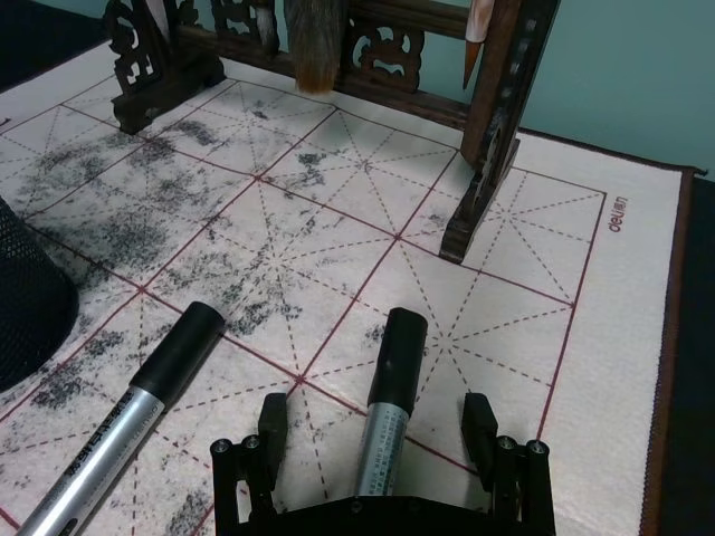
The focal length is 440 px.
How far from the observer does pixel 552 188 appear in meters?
0.281

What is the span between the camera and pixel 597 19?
270mm

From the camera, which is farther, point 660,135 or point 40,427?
point 660,135

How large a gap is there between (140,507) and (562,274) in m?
0.224

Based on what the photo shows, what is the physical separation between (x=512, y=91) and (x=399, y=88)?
0.068m

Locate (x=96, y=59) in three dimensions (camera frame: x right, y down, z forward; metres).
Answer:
(-0.235, -0.189, 0.390)

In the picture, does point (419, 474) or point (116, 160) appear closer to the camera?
point (419, 474)

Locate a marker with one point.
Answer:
(398,346)

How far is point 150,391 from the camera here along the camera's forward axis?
7.05 inches

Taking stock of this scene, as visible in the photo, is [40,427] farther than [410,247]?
No

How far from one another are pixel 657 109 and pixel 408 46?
181 millimetres

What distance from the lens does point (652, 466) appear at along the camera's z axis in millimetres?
173

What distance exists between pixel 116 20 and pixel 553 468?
0.357 meters

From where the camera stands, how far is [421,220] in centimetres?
26.3

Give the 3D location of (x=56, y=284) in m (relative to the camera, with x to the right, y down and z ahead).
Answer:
(-0.146, 0.007, 0.210)

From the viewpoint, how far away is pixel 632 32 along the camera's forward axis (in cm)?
26.7

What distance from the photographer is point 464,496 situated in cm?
16.7

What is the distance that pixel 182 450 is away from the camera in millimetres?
179
